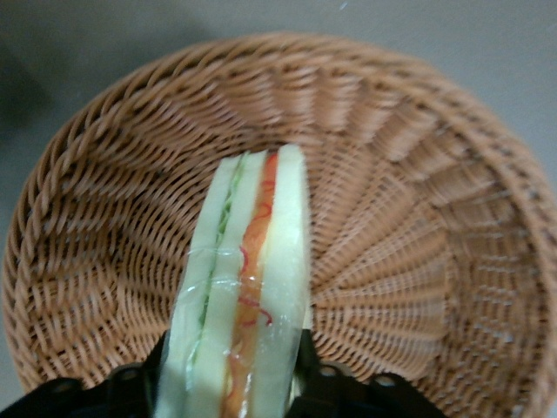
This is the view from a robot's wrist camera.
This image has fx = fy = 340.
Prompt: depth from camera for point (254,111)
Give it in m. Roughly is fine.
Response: It's roughly 0.18 metres from the lens.

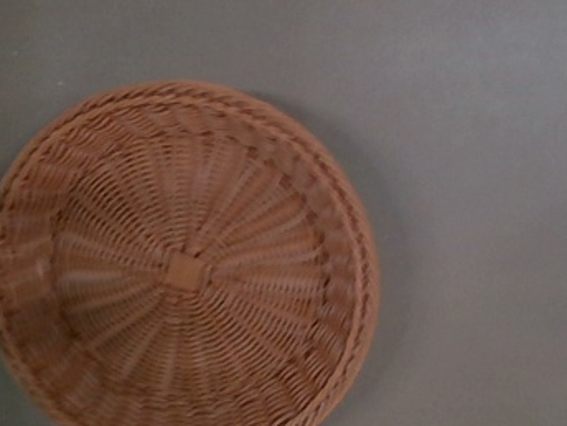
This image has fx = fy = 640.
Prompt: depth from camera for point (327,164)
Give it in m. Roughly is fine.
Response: It's roughly 0.45 metres from the lens.

